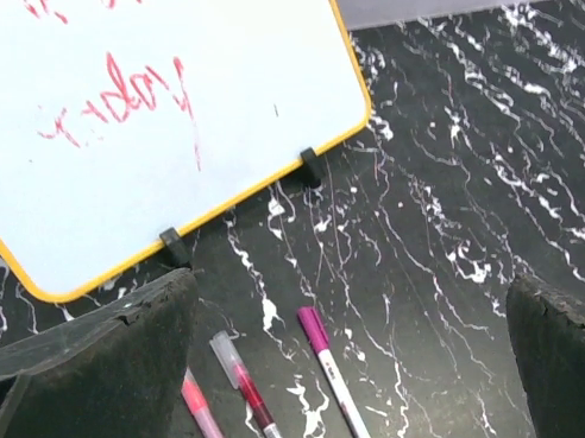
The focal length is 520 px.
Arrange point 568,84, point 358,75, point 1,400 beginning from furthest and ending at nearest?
1. point 568,84
2. point 358,75
3. point 1,400

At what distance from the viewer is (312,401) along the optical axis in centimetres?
38.9

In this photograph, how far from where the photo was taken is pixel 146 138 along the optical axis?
428mm

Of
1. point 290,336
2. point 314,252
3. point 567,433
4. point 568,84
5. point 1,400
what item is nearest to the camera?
point 1,400

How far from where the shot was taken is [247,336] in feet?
1.38

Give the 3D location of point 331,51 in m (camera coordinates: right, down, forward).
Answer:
(0.038, -0.162, 0.495)

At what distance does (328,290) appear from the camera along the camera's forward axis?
0.45 metres

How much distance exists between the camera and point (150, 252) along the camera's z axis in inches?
17.31

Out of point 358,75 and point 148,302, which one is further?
point 358,75

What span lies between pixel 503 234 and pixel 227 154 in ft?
0.88

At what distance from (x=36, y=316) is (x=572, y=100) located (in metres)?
0.61

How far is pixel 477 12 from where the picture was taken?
70.4 cm

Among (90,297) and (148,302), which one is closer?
(148,302)

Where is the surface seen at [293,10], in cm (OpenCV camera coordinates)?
(0.2, -19.1, 47.1)

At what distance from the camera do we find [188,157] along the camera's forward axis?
1.459ft

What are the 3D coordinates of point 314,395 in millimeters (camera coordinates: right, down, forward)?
(17, 135, 391)

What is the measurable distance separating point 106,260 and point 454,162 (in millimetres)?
349

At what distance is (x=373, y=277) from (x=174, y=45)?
0.834 ft

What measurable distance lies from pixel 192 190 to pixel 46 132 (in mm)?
114

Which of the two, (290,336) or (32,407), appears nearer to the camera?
(32,407)

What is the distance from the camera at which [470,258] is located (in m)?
0.46

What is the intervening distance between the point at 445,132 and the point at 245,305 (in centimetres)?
29.6

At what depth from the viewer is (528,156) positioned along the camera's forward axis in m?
0.54
